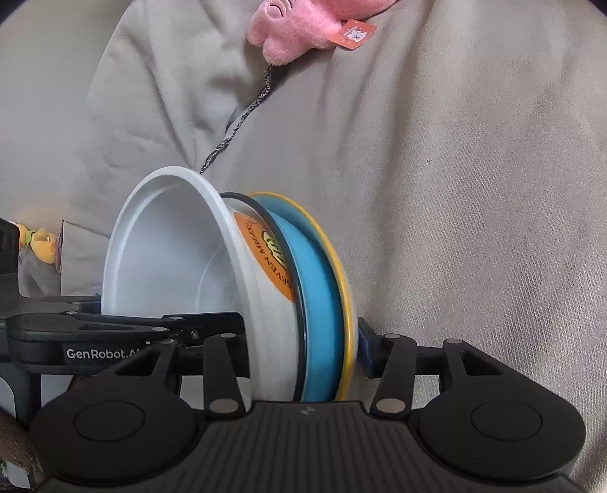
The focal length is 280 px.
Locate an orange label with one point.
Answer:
[273,258]

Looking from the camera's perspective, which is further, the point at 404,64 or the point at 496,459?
the point at 404,64

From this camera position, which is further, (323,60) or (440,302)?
(323,60)

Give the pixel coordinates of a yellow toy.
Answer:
[38,242]

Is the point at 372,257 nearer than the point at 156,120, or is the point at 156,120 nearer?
the point at 372,257

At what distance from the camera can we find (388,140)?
17.6 cm

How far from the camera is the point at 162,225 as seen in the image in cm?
13.4

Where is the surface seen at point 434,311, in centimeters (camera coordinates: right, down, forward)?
(6.6, 2.9, 13.6)

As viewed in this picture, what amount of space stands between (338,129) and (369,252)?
4.38 inches

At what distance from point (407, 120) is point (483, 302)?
4.85 inches

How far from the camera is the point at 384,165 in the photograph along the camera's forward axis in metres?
0.176

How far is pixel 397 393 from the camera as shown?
0.061 meters

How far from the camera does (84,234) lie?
1.758 feet

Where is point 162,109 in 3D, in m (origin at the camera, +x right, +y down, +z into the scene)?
(-0.233, -0.233, 0.362)

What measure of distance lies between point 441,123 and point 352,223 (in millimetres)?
89

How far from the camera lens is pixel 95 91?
0.301m

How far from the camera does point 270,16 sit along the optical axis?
242mm

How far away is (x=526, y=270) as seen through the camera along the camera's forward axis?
0.105 m

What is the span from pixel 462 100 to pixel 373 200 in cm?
9.2
